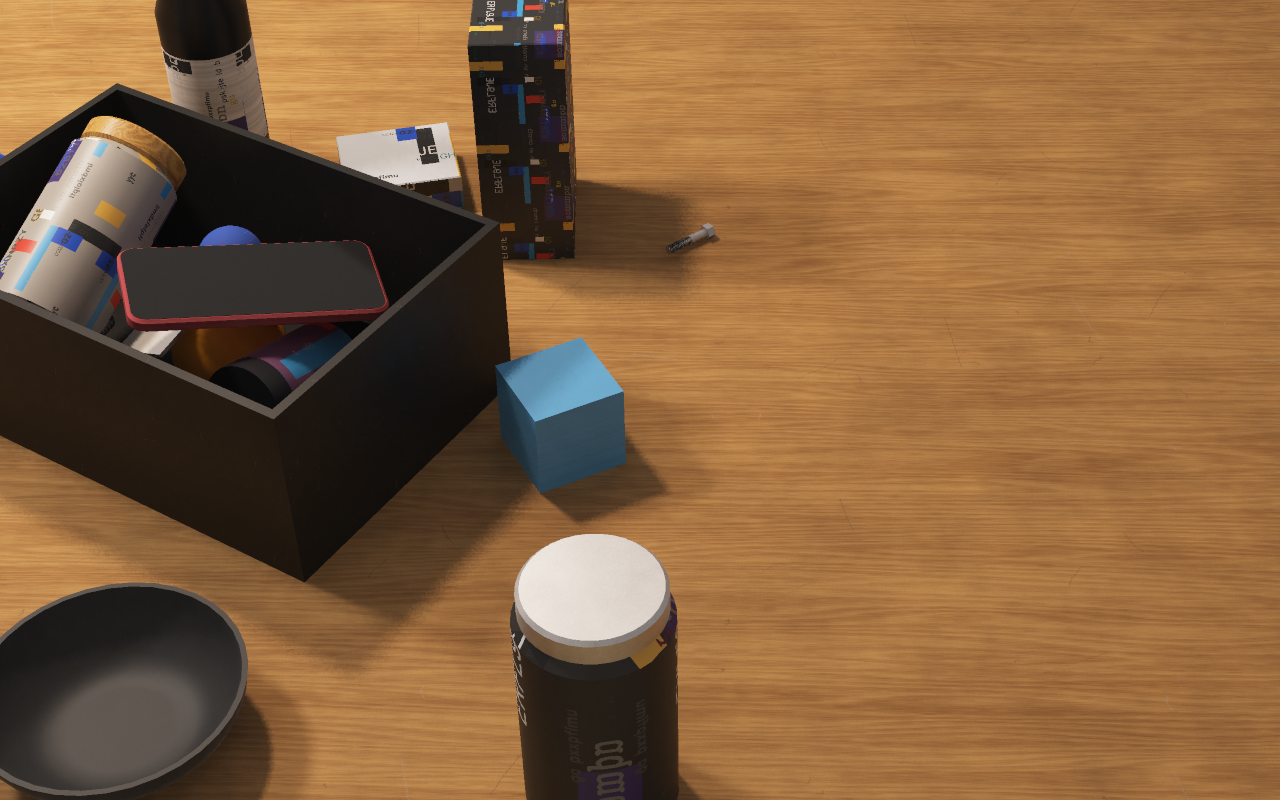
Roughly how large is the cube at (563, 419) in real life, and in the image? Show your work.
Real size ~ 7.8 cm
Edges: (541, 350), (583, 477)
Size in pixels = sqrt((583 - 541)**2 + (477 - 350)**2) = 134 px
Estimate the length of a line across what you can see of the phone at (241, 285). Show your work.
Real size ~ 14.6 cm
Edges: (121, 290), (380, 280)
Size in pixels = sqrt((380 - 121)**2 + (290 - 280)**2) = 259 px
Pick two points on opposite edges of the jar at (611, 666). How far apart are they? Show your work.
Real size ~ 7.3 cm
Edges: (514, 668), (677, 666)
Size in pixels = sqrt((677 - 514)**2 + (668 - 666)**2) = 163 px
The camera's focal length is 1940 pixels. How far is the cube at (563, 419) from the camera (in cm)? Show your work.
Depth = focal length * real size / size in pixels = 1940 * 7.8 / 134 = 112.9 cm
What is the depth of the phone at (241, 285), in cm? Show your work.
Depth = focal length * real size / size in pixels = 1940 * 14.6 / 259 = 109.4 cm
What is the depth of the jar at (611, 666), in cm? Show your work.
Depth = focal length * real size / size in pixels = 1940 * 7.3 / 163 = 86.9 cm
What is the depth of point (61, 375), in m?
1.085
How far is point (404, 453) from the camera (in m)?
1.115
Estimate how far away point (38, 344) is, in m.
1.079
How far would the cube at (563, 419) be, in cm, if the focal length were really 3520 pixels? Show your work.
Depth = focal length * real size / size in pixels = 3520 * 7.8 / 134 = 204.9 cm
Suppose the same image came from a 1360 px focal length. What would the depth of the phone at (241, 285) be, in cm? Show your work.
Depth = focal length * real size / size in pixels = 1360 * 14.6 / 259 = 76.7 cm
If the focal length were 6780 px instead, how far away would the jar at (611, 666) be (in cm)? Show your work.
Depth = focal length * real size / size in pixels = 6780 * 7.3 / 163 = 303.6 cm
